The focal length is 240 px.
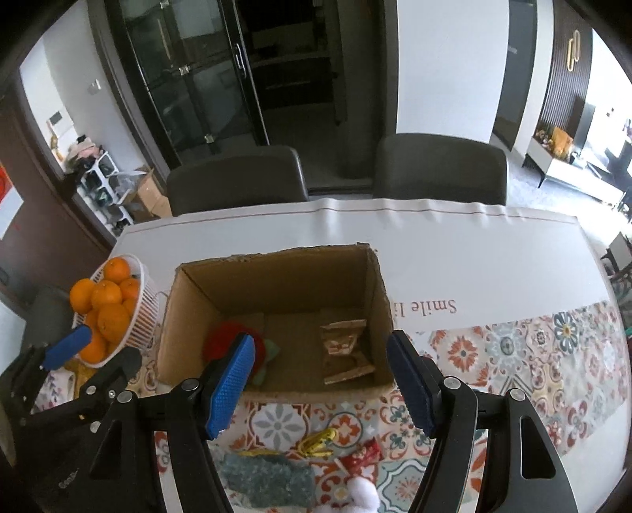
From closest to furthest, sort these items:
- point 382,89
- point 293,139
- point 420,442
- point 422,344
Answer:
point 420,442
point 422,344
point 382,89
point 293,139

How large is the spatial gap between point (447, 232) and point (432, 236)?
0.039 meters

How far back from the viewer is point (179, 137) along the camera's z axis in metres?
1.209

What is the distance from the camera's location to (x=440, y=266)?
0.395 m

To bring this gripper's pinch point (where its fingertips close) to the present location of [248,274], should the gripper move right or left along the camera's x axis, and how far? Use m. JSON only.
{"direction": "left", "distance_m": 0.086}

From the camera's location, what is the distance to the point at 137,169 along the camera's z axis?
48.43 inches

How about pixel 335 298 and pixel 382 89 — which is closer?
pixel 335 298

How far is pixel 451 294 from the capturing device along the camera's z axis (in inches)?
14.33

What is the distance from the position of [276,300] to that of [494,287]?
0.377 m

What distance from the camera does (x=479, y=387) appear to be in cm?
27.5

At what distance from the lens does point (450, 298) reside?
1.183ft

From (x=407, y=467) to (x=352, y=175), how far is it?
5.608 ft

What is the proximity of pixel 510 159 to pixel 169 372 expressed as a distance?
308.4 cm

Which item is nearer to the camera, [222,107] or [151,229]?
[151,229]

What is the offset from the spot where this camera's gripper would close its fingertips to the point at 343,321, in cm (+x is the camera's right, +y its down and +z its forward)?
(3.4, 3.6, 22.0)

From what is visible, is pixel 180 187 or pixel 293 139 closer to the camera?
pixel 180 187

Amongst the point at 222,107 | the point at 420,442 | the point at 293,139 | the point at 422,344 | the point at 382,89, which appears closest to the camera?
the point at 420,442

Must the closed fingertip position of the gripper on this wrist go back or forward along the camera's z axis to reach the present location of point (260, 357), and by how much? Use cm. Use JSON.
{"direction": "forward", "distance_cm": 16.5}

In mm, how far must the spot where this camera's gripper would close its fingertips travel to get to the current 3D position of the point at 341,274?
165

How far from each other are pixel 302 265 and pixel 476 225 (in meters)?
0.402

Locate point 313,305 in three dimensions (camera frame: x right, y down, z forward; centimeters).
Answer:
(-0.8, 4.9, 35.1)

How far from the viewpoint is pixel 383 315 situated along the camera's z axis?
0.222 metres

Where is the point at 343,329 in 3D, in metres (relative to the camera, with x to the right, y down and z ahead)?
(0.032, 0.079, 0.324)

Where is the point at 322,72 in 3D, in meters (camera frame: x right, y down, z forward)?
(0.037, -2.316, 2.126)

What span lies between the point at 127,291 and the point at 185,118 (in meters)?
1.295

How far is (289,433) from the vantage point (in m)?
0.279

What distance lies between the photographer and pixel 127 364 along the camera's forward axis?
10.3cm
